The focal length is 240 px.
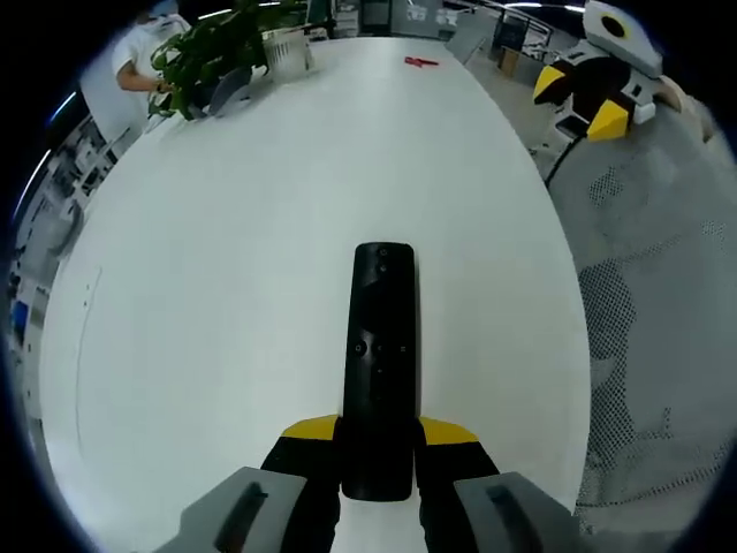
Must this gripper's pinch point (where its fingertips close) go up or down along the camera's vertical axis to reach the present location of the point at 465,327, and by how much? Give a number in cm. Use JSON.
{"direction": "up", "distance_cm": 3.0}

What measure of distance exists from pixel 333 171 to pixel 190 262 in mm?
153

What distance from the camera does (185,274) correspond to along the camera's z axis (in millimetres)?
159

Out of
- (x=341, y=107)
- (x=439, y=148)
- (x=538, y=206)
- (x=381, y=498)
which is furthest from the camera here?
(x=341, y=107)

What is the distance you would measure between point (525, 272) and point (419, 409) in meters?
0.125

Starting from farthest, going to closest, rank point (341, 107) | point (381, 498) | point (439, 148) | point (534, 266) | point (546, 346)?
point (341, 107)
point (439, 148)
point (534, 266)
point (546, 346)
point (381, 498)

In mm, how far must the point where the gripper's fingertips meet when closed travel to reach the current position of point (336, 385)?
25

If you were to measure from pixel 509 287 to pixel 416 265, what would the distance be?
7.0 cm

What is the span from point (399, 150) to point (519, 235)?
141 mm

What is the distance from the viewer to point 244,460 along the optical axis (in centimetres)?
11.1

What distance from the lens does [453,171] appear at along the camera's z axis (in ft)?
0.658

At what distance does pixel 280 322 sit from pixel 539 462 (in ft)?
0.659

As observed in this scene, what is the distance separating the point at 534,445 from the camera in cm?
11.4

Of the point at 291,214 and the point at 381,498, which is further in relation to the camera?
the point at 291,214

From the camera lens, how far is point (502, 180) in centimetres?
19.9

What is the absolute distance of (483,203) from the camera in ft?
0.609

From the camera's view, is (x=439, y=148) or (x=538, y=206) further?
(x=439, y=148)

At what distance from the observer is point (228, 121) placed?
26.7cm

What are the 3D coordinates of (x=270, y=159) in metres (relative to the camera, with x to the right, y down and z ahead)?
(-0.118, -0.145, 0.211)

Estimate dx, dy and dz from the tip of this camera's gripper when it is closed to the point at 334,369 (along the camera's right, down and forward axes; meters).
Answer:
(-0.025, -0.007, 0.012)

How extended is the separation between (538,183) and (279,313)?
276 mm

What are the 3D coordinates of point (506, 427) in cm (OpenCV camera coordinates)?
(7.8, 8.3, 12.1)

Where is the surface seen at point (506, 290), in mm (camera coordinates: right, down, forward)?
(88, -3, 156)

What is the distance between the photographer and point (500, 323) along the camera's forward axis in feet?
0.483

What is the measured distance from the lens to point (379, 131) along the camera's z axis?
0.741 feet

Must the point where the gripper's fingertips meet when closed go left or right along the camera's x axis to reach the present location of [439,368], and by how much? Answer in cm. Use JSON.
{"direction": "right", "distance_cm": 3.7}

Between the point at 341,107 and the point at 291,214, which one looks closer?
the point at 291,214
